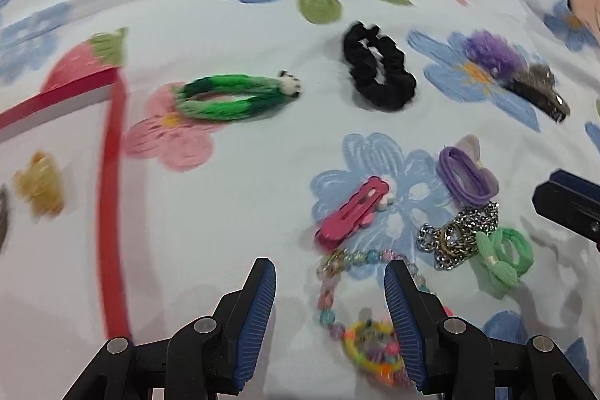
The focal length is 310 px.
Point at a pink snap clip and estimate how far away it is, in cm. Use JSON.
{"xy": [351, 213], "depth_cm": 18.1}
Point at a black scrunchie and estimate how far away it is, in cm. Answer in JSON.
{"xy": [375, 68], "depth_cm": 23.1}
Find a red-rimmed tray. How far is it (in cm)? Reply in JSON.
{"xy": [113, 158], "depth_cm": 15.9}
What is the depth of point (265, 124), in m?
0.205
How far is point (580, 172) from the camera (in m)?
0.265
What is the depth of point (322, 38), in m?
0.257
